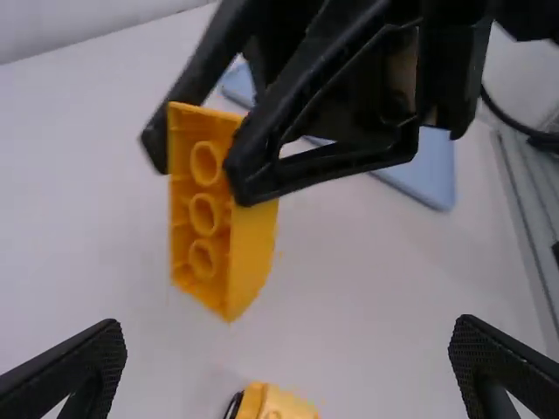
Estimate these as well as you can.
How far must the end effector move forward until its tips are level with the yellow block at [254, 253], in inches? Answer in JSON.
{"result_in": 0.4}
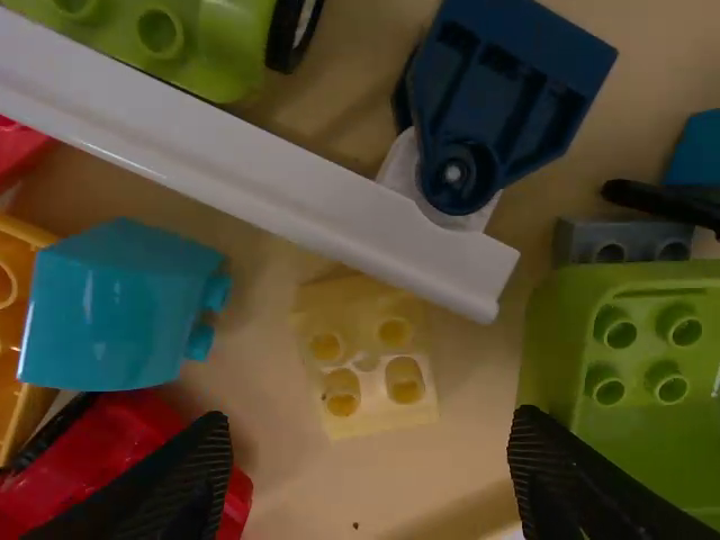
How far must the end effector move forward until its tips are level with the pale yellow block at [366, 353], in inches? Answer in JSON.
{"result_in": 1.0}
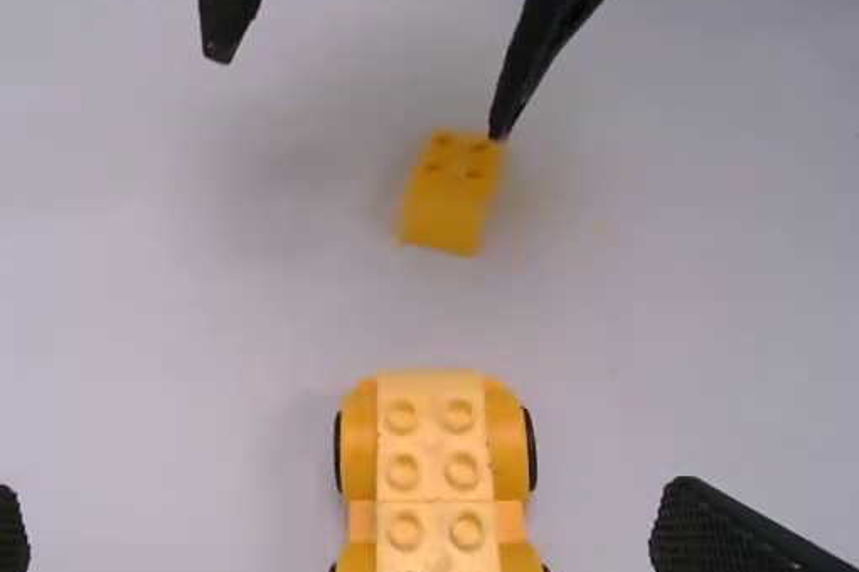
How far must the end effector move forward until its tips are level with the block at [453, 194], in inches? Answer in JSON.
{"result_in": 7.1}
